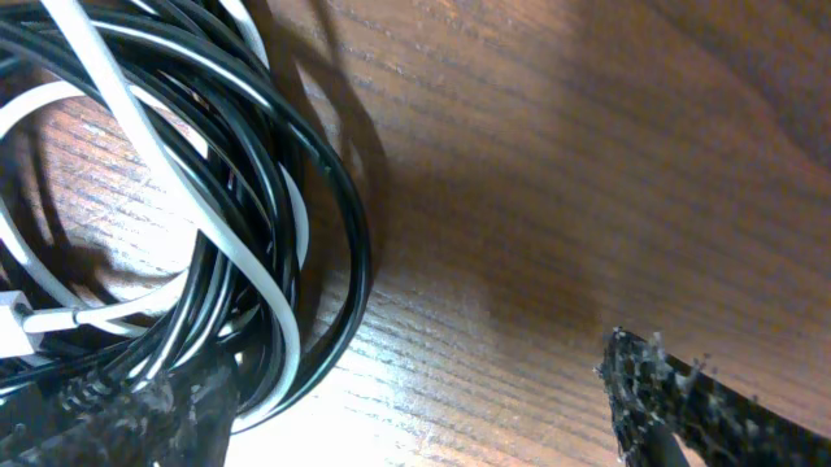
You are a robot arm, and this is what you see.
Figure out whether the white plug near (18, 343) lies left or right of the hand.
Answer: Left.
